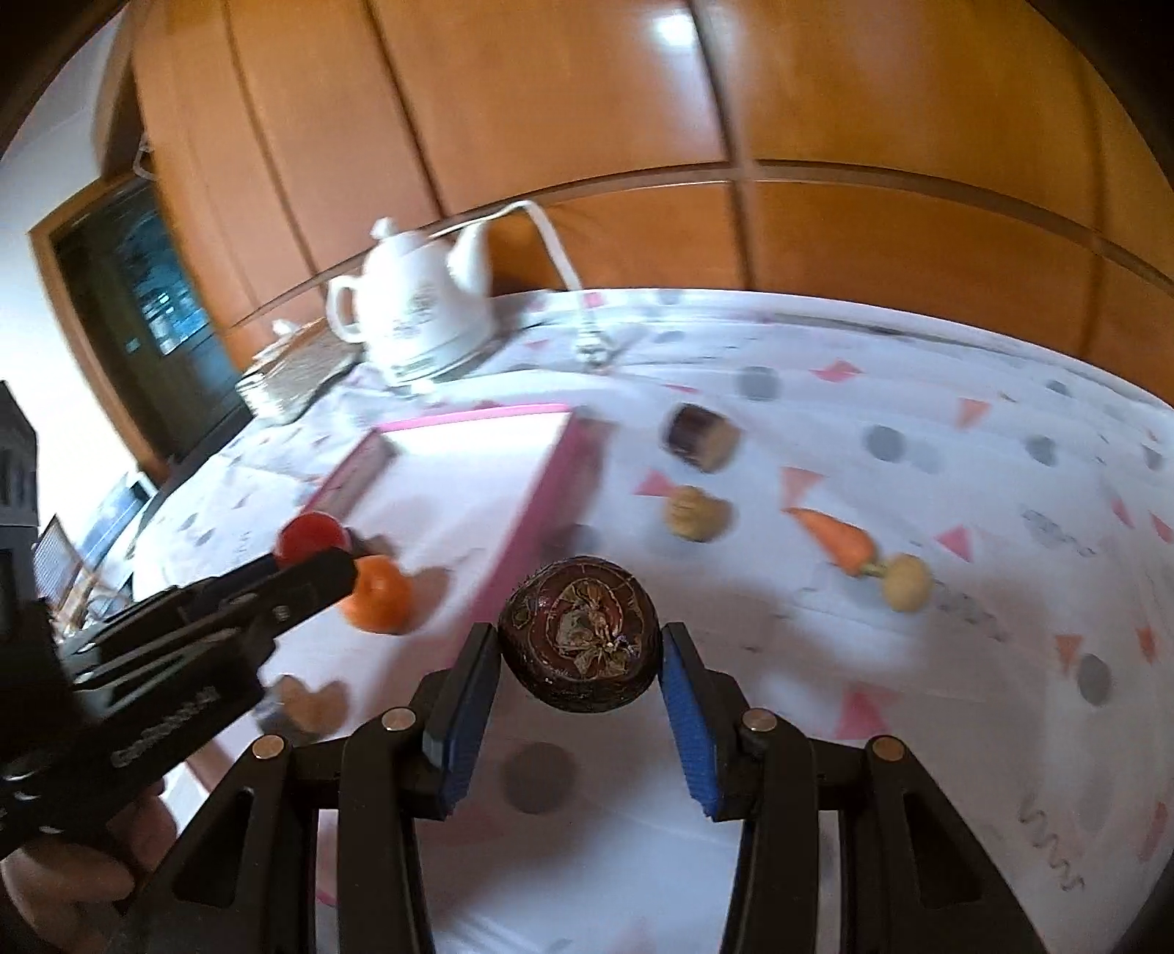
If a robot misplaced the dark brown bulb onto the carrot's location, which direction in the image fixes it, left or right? Left
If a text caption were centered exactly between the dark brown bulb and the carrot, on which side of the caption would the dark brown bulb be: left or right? Left
